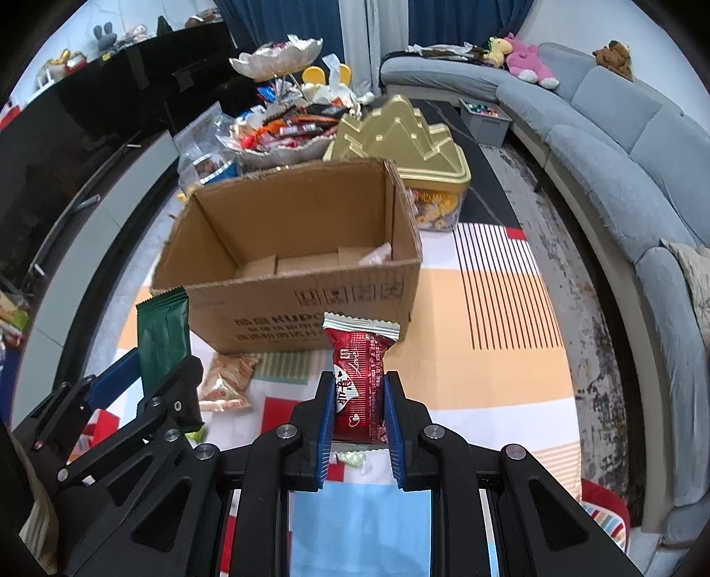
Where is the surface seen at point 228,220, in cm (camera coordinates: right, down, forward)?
(-16.5, -10.7, 30.7)

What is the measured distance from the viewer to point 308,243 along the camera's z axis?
1.182ft

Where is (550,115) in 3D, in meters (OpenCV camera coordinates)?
(0.876, -0.869, 0.786)

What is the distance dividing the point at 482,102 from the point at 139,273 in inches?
87.13

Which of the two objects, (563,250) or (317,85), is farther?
(563,250)

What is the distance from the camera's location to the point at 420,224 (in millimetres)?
393

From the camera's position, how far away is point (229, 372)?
0.275m

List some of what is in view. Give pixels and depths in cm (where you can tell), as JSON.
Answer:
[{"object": "box", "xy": [266, 315], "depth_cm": 23.2}, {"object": "green packet", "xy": [162, 340], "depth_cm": 13.9}, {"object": "grey sofa", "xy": [621, 147]}, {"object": "gold mountain-shaped tin", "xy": [400, 142], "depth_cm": 30.2}, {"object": "orange-and-white packet", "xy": [226, 382], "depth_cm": 26.6}, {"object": "red snack packet", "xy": [360, 382], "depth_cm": 10.9}]

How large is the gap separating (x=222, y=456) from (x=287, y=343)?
229 millimetres

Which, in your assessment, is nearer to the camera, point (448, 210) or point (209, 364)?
point (209, 364)

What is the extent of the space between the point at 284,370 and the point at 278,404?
42 millimetres

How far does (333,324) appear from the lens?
12.3 centimetres

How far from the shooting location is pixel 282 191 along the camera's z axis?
0.927ft

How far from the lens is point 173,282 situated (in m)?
0.226

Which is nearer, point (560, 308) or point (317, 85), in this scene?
point (317, 85)

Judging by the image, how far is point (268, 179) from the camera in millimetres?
266

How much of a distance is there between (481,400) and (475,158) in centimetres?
53.5

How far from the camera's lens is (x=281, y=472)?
0.059m
